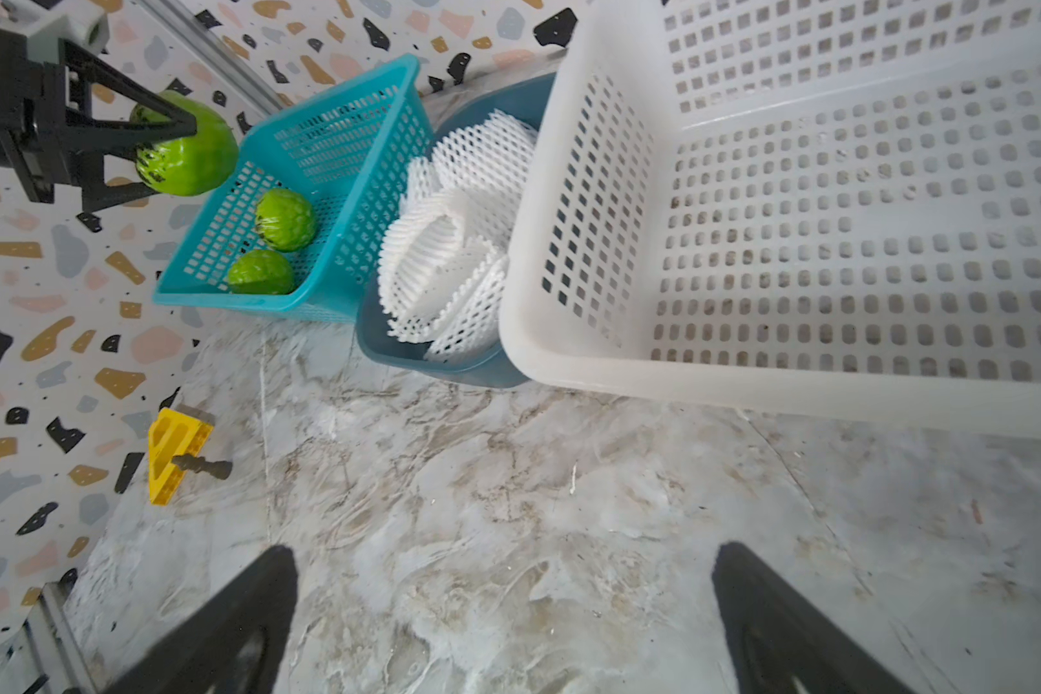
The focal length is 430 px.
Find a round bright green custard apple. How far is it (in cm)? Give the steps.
Location: (190, 165)
Edge pixels: (172, 194), (206, 106)
Span in pixels = √((206 − 172)² + (194 − 106)²) = 94 px
Actual span ≈ 7.1 cm
Distance = focal length × actual span ÷ span in pixels = 430 × 7.1 ÷ 94 = 32.5 cm
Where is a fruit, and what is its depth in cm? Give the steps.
Location: (285, 213)
Edge pixels: (265, 239), (304, 200)
Span in pixels = √((304 − 265)² + (239 − 200)²) = 55 px
Actual span ≈ 6.7 cm
Distance = focal length × actual span ÷ span in pixels = 430 × 6.7 ÷ 55 = 52.4 cm
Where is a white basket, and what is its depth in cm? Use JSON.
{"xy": [828, 218], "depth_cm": 25.0}
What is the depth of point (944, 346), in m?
0.20
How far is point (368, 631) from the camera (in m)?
0.30
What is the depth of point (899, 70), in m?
0.26
